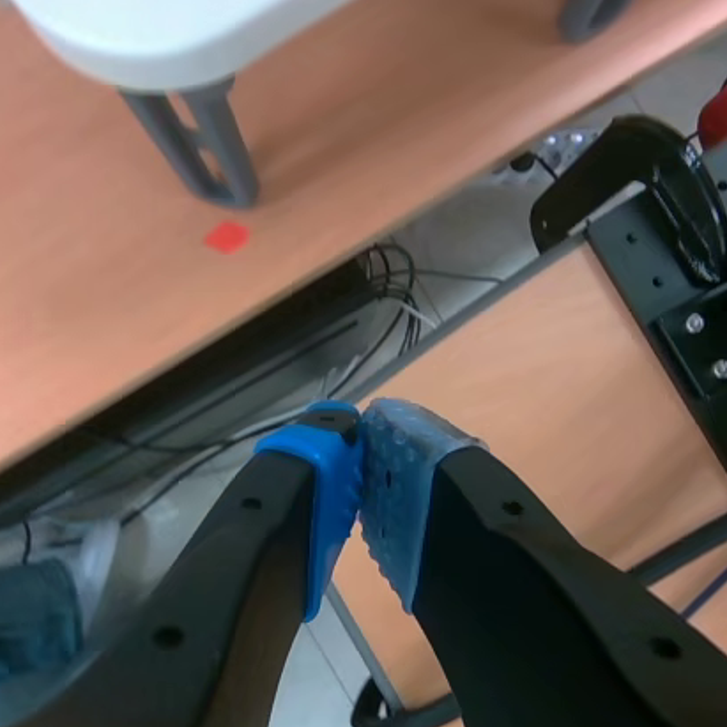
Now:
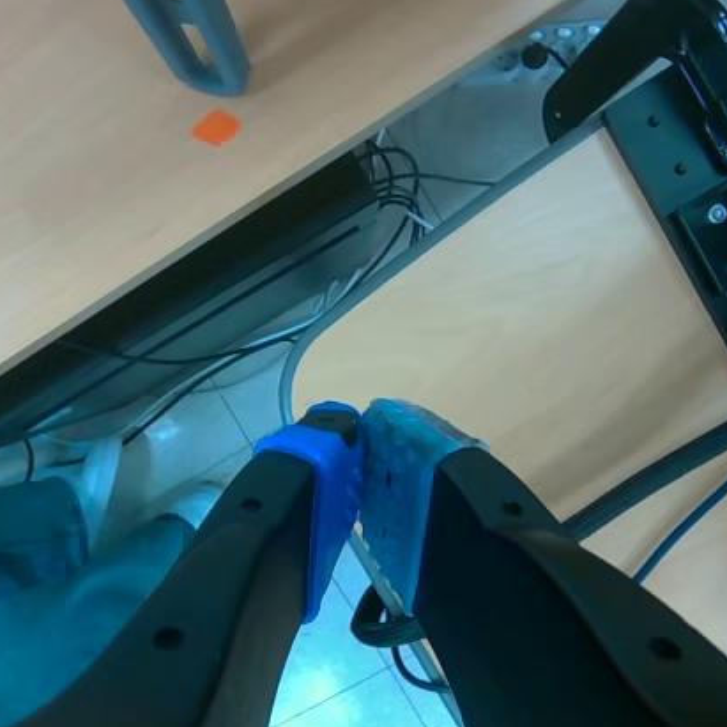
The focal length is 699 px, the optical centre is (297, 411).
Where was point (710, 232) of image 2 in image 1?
[689, 340]
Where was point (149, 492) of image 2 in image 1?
[146, 574]
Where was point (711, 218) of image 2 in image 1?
[690, 327]
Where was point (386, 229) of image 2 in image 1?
[382, 320]
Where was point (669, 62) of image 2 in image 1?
[643, 186]
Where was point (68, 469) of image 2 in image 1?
[65, 550]
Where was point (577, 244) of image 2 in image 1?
[565, 349]
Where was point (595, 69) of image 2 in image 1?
[577, 187]
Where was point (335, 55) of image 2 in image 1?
[337, 174]
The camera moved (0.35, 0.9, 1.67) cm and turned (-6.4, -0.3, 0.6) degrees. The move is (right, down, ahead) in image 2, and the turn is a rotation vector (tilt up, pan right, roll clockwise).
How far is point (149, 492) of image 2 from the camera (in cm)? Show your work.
In image 1: (146, 574)
Lens distortion: small
Corrected for the turn = (146, 574) rotated by (6.4, 0.3, -0.6) degrees = (154, 495)
Shift in x = 154 - 149 = 5 px, too small to triangulate
Depth: about 121.7 cm
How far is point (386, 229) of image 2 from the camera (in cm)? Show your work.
In image 1: (382, 320)
Lens distortion: small
Corrected for the turn = (382, 320) rotated by (6.4, 0.3, -0.6) degrees = (386, 238)
Shift in y = 238 - 229 = 9 px, too small to triangulate
Depth: about 101.7 cm
